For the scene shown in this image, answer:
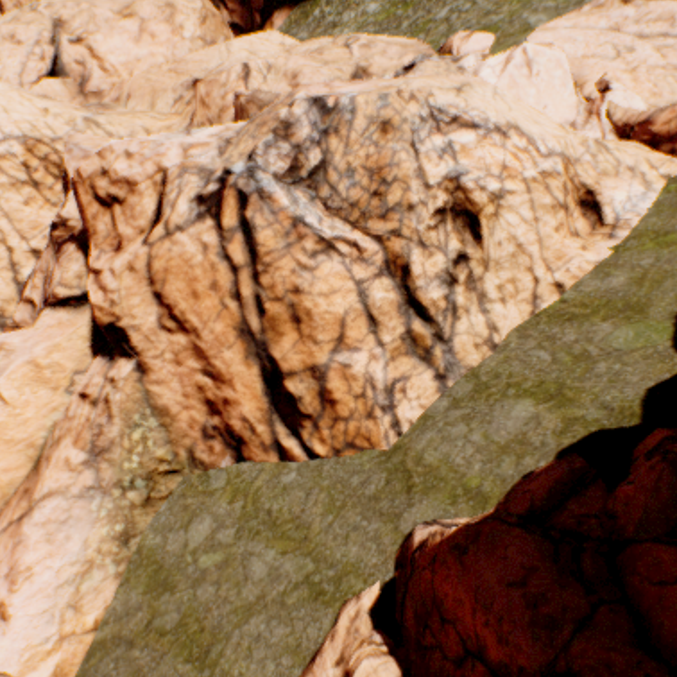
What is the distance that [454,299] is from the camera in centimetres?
1485

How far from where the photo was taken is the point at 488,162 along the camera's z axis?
15048mm

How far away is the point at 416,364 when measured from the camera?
584 inches

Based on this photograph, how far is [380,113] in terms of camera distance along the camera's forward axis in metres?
15.3

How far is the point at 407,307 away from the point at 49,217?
22341 millimetres

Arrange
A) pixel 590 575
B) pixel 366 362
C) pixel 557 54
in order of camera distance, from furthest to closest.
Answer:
pixel 557 54 > pixel 366 362 > pixel 590 575

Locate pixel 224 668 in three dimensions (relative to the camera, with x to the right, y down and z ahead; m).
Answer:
(-2.33, 6.85, 11.65)

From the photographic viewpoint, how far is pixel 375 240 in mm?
14505

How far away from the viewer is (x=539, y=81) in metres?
20.5

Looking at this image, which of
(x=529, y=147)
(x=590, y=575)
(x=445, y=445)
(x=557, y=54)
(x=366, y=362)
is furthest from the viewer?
(x=557, y=54)

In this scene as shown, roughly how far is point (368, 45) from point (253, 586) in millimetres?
28209

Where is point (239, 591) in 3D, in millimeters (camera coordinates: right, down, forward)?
(-2271, 5888, 13115)

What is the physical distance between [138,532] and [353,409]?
24.4 feet

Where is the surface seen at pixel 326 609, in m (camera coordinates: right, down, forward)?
(-0.22, 5.58, 11.50)

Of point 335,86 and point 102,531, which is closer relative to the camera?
point 102,531

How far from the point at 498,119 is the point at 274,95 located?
1430 cm

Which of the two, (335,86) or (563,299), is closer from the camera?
(563,299)

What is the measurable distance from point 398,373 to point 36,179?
23.5 metres

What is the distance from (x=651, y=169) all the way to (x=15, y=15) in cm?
4906

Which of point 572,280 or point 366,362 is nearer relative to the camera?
point 366,362

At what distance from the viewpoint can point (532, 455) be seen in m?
11.9

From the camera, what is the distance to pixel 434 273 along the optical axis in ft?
47.6

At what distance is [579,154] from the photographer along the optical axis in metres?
16.9
